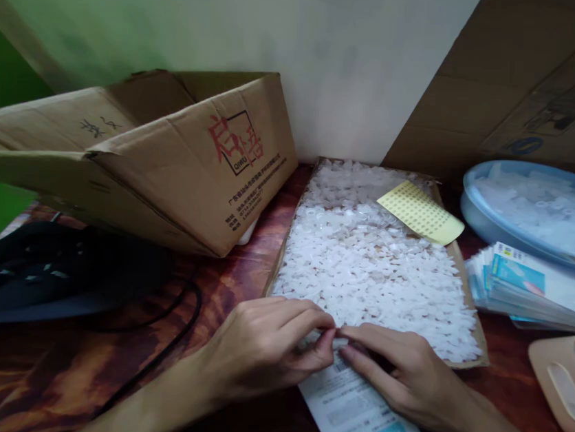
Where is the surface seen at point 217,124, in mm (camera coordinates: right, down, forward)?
(-70, -124, 234)

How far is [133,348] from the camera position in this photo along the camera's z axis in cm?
25.7

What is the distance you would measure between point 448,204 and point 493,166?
0.149 m

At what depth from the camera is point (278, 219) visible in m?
0.405

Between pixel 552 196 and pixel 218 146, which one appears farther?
pixel 552 196

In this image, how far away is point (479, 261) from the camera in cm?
27.9

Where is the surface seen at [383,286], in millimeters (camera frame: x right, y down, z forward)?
(138, 135, 290)

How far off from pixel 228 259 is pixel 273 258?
0.067 m

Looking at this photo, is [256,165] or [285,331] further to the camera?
[256,165]

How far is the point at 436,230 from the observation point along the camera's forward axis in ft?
1.143

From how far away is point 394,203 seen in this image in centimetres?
36.5

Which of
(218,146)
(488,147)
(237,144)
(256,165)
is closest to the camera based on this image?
(218,146)

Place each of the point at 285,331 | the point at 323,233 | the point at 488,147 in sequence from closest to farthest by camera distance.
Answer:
the point at 285,331
the point at 323,233
the point at 488,147

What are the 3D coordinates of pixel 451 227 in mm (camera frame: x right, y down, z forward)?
(297, 27, 350)

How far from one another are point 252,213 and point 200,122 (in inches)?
6.52

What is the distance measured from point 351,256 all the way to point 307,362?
7.67 inches

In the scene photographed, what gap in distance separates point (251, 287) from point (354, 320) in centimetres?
15.0

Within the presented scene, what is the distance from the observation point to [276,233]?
0.382 meters

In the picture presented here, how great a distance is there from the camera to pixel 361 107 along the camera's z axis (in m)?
0.390

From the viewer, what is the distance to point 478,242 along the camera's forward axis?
0.372 metres

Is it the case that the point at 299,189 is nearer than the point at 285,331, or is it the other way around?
the point at 285,331

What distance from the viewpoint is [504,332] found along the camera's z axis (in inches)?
9.90

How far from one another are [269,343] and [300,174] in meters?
0.449
